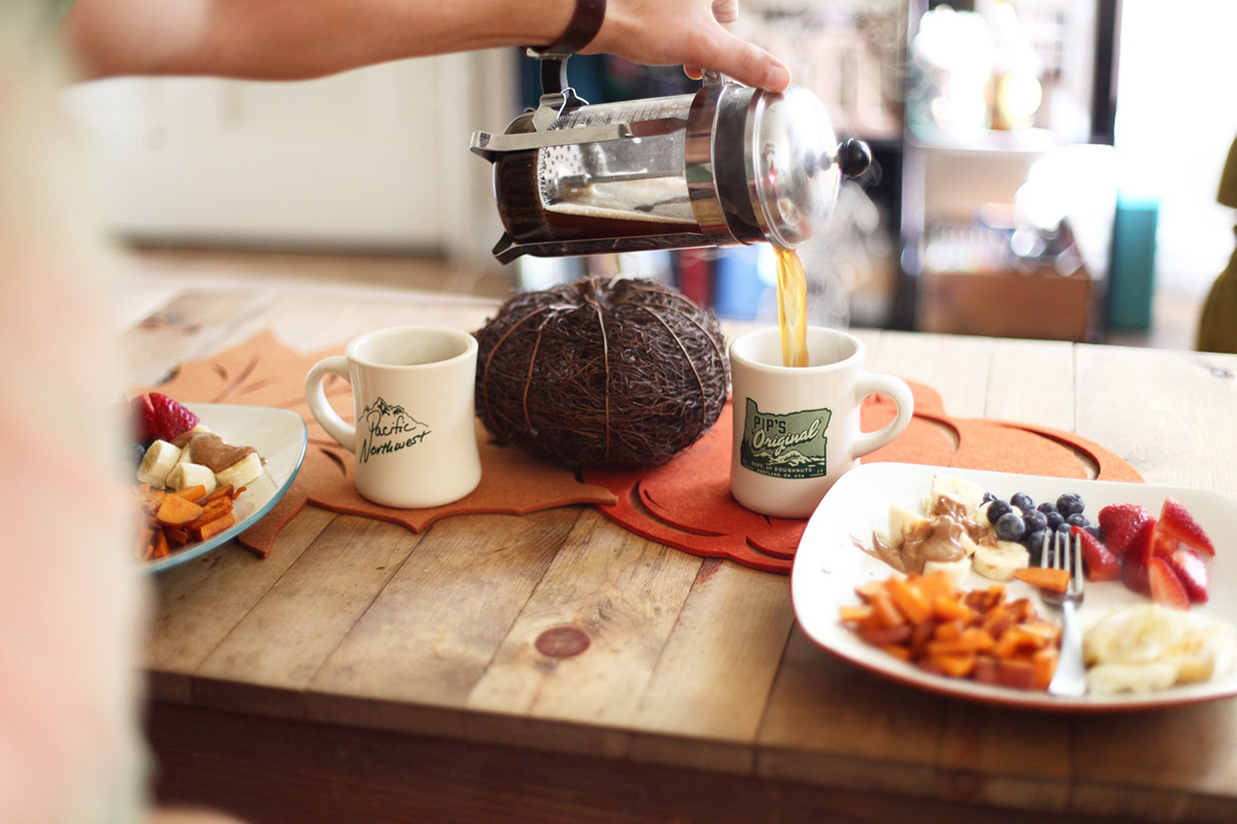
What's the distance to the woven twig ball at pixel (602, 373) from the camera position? It's roughly 93.4 cm from the lens.
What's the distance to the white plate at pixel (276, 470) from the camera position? It's roughly 93.6 cm from the lens.
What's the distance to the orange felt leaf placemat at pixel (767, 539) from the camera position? It's roughly 89.6 cm from the lens.
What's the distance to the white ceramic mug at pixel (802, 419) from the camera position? It's roughly 90.6 cm from the lens.
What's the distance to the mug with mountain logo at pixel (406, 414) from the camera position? It's roughly 91.9 cm from the lens.
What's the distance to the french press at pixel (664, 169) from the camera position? It's roughly 89.5 cm from the lens.
